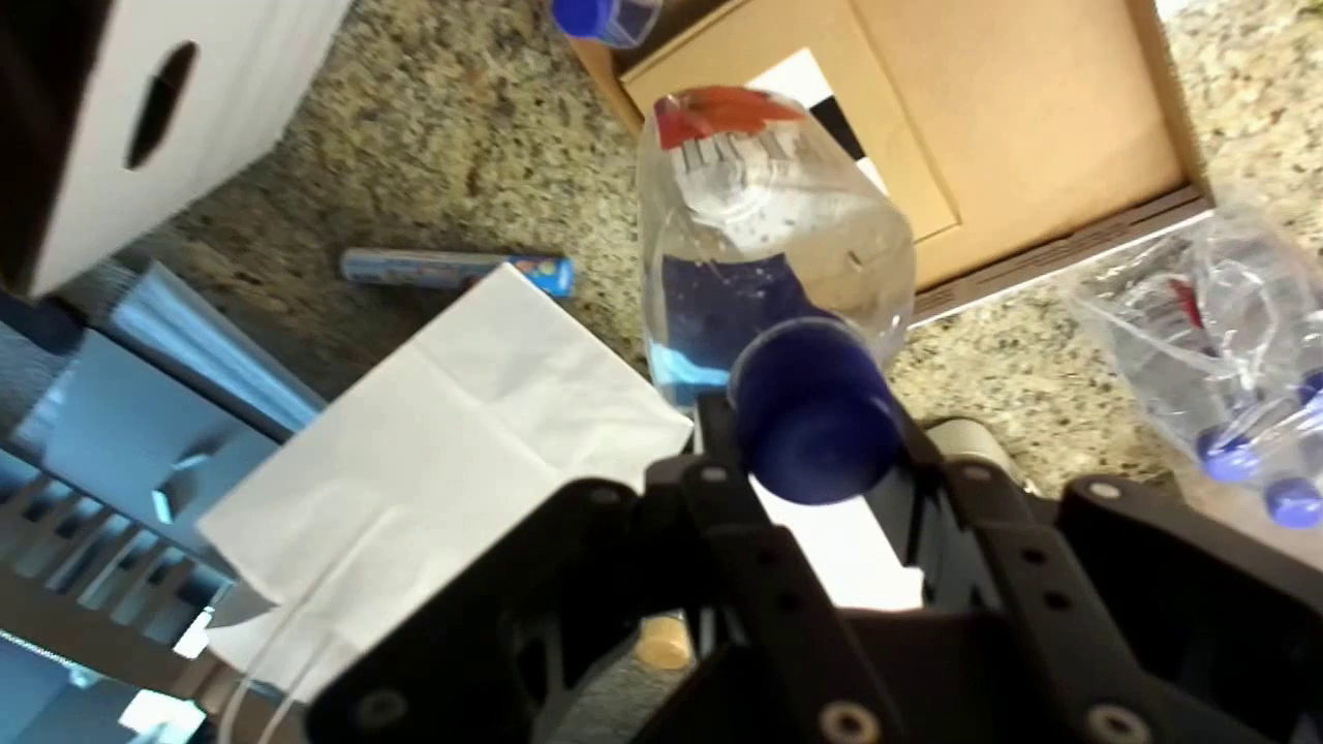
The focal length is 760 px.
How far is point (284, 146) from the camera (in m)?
0.688
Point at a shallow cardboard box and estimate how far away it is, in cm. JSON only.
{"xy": [1044, 114], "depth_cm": 53.5}
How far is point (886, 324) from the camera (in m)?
0.192
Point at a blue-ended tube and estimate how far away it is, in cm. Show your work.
Position in the image: (443, 271)
Endpoints: (340, 261), (575, 279)
Size in the image = √((575 − 340)² + (279 − 261)²) = 236 px
Actual size ≈ 22.9 cm
Distance from the camera = focal length × actual size / size in the image = 760 × 22.9 / 236 = 73.7 cm
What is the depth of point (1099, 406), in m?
0.683
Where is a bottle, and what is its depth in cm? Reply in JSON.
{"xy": [776, 226], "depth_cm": 18.7}
